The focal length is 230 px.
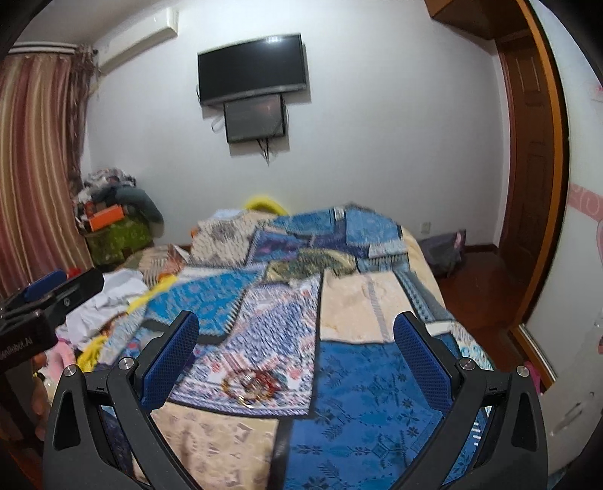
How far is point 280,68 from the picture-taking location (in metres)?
1.159

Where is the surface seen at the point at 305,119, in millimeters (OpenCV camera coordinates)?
(73, -852, 1361)

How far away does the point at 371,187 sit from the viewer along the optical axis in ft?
5.006

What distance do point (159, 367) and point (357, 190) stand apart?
1621mm

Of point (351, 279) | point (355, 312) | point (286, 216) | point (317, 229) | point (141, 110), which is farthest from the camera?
point (141, 110)

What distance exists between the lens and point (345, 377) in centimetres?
24.0

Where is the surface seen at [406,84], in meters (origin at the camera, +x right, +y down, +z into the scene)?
(0.784, -1.148, 1.173)

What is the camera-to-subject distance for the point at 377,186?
151.8 cm

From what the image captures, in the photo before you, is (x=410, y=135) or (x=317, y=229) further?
(x=410, y=135)

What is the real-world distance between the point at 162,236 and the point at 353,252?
5.596ft

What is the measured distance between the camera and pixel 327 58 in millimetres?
1157

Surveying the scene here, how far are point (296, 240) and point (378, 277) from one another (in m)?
0.418

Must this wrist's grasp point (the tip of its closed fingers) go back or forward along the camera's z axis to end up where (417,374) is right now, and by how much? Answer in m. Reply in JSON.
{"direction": "back", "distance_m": 0.048}

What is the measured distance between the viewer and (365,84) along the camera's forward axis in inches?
47.91

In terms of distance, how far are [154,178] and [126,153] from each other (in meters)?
0.405

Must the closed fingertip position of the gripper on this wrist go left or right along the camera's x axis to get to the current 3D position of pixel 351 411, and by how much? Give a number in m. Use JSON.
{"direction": "right", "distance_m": 0.055}

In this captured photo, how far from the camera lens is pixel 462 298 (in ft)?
4.020

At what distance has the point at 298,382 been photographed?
241 millimetres

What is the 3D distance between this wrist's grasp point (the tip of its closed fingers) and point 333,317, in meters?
0.253

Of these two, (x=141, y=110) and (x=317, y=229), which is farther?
(x=141, y=110)

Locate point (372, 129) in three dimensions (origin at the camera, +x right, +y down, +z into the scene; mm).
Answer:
(523, -806, 1349)

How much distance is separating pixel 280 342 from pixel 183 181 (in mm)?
1652

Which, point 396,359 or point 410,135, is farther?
point 410,135

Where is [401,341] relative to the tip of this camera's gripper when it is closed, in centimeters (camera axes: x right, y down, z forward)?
(5.3, 0.9, -2.8)

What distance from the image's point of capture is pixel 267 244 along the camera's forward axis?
805 mm

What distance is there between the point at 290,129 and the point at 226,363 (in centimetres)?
146.9

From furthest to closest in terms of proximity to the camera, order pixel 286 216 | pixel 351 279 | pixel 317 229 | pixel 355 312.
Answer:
pixel 286 216
pixel 317 229
pixel 351 279
pixel 355 312
